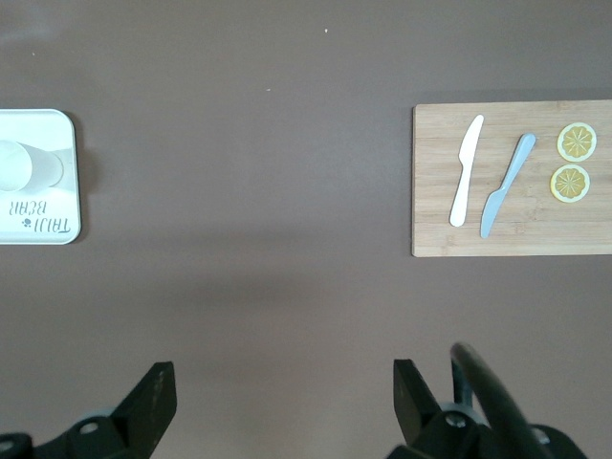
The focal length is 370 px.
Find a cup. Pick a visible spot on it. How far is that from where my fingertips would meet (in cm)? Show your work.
Where the fingertips would meet: pixel (283, 365), depth ≈ 16.4 cm
Cup: pixel (29, 167), depth ≈ 55.6 cm
Ahead = object depth - fingertip depth = 55.6 - 16.4 = 39.2 cm
Right of the fingertips ≈ -41.3 cm
Down from the fingertips ≈ -15.6 cm
Distance = √(ahead² + right² + down²) = √(39.2² + (-41.3)² + (-15.6)²) = 59.0 cm
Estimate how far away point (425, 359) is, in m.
0.626
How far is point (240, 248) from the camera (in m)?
0.615
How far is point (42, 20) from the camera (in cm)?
58.2
